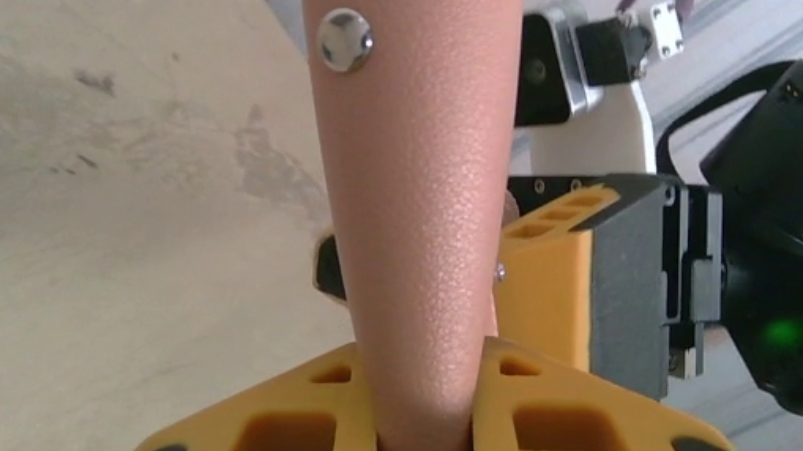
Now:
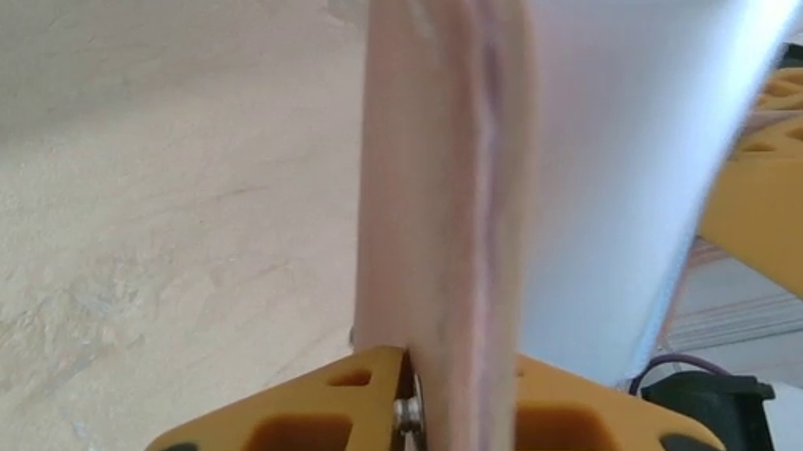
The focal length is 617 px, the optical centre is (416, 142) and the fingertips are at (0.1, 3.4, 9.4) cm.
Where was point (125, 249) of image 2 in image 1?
[53, 445]
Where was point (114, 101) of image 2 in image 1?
[41, 301]
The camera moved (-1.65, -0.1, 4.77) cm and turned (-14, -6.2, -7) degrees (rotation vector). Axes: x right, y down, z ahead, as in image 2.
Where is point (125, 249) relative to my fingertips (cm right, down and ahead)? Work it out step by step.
In image 1: (53, 445)
Lens distortion: too large to triangulate
Estimated depth ~ 26.8 cm
Right of the camera ~ -12.8 cm
Down from the camera ~ 4.7 cm
From the fingertips = (right, down, depth) - fingertips = (-12.8, 4.7, 26.8) - (0.1, 3.4, 9.4) = (-12.9, 1.3, 17.4) cm
If I closed now, would that point be between the fingertips? no
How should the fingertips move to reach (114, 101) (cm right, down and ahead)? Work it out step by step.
In image 1: (41, 301)
Lens distortion: small, but the parallax is too slight for a reliable depth
Estimated depth ~ 28.9 cm
Right of the camera ~ -14.3 cm
Down from the camera ~ -1.9 cm
From the fingertips = (right, down, depth) - fingertips = (-14.3, -1.9, 28.9) - (0.1, 3.4, 9.4) = (-14.4, -5.3, 19.5) cm
If I closed now, would that point be between the fingertips? no
